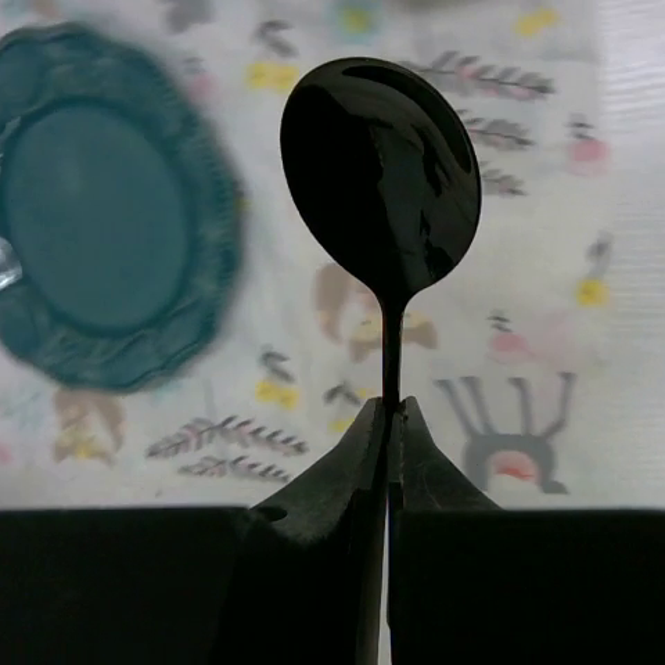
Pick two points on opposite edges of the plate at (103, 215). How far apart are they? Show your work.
Actual size ≈ 20.1 cm
Edges: (103, 36), (103, 388)
Apparent size = 388 - 36 = 352 px
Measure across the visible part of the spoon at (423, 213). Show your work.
Actual size ≈ 4.0 cm
Edges: (330, 254), (480, 190)
Apparent size = sqrt((480 - 330)^2 + (254 - 190)^2) = 163 px
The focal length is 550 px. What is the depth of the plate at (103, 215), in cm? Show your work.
Distance from the camera = focal length * actual size / apparent size = 550 * 20.1 / 352 = 31.4 cm
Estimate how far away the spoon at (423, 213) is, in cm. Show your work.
Distance from the camera = focal length * actual size / apparent size = 550 * 4.0 / 163 = 13.5 cm
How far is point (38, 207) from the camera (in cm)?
32.6
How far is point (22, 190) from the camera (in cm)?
32.5
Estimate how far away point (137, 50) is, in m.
0.288
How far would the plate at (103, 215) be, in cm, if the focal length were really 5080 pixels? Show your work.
Distance from the camera = focal length * actual size / apparent size = 5080 * 20.1 / 352 = 290.1 cm
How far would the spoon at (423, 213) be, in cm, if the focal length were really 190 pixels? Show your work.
Distance from the camera = focal length * actual size / apparent size = 190 * 4.0 / 163 = 4.7 cm
